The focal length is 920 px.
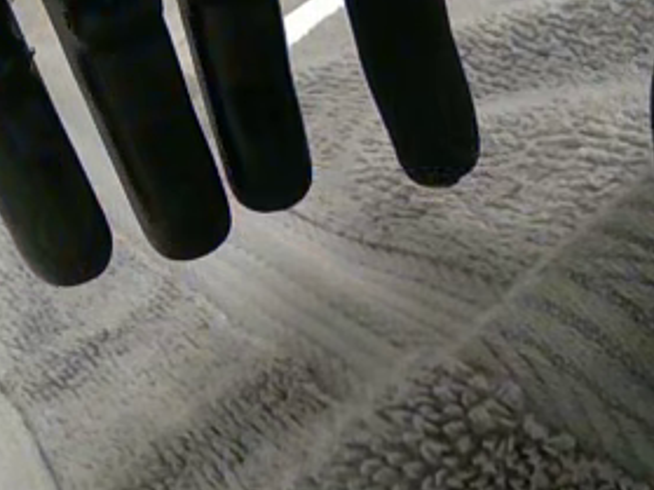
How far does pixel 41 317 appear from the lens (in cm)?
23.4

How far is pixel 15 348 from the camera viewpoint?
22.5 cm

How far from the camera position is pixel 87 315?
0.752 ft

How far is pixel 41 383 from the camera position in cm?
21.2
